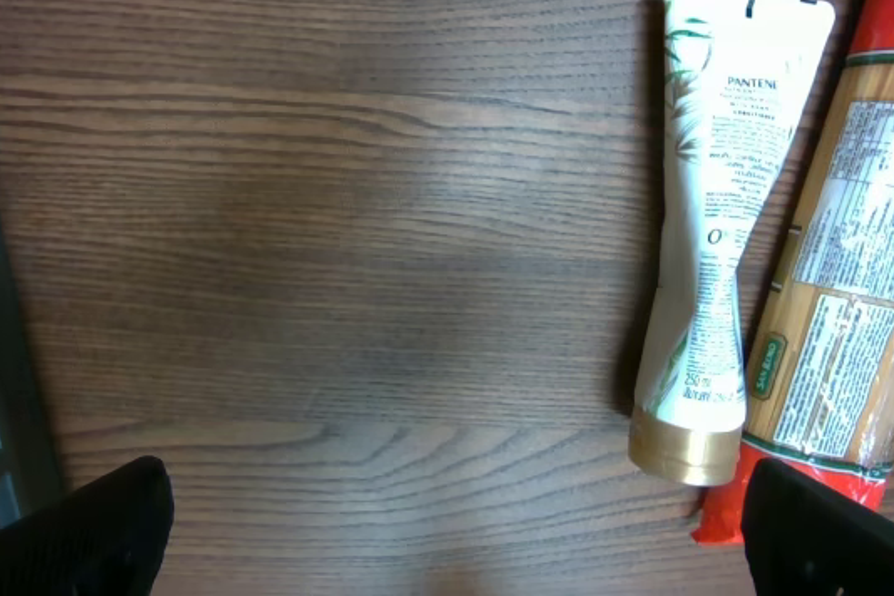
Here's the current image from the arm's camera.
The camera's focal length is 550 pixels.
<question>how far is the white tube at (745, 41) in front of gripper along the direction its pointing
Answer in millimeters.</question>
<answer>Around 177 millimeters to go.</answer>
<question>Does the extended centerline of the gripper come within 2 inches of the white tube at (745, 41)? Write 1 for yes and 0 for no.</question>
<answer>0</answer>
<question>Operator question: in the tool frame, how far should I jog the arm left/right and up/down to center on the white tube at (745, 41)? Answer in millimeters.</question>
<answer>It's 124 millimeters right and 69 millimeters up.</answer>
